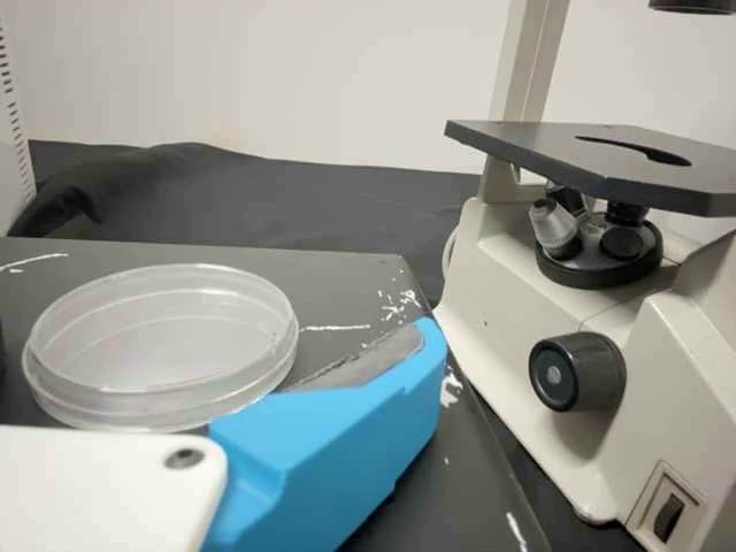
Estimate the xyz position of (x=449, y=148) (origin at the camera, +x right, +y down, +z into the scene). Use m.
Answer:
(0.178, -0.279, 1.110)

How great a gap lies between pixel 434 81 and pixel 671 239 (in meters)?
0.78

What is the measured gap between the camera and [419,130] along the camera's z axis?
42.90 inches

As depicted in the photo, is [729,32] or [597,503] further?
[729,32]

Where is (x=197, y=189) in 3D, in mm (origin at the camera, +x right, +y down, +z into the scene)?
(-276, -138, 810)

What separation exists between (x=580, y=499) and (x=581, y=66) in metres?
0.91

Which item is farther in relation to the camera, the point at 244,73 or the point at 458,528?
the point at 244,73

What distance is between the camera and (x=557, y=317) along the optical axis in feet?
1.09

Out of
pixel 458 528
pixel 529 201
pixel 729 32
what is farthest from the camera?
pixel 729 32

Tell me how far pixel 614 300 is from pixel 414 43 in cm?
84.4

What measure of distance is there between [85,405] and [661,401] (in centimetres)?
25.9

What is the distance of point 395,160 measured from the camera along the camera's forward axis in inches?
44.03

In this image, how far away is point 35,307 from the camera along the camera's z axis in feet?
0.69

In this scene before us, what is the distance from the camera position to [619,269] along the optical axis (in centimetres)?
32.4

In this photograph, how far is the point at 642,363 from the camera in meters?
0.27

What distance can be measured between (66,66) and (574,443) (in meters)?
1.15

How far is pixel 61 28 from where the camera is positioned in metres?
0.99

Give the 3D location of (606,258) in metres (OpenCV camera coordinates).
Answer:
(0.155, -0.011, 0.329)

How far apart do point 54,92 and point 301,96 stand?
0.51m

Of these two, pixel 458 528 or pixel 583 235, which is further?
pixel 583 235

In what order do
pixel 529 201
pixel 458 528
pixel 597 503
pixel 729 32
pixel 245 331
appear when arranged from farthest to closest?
1. pixel 729 32
2. pixel 529 201
3. pixel 597 503
4. pixel 245 331
5. pixel 458 528

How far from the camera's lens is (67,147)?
105.7 centimetres

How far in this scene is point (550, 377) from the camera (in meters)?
0.29
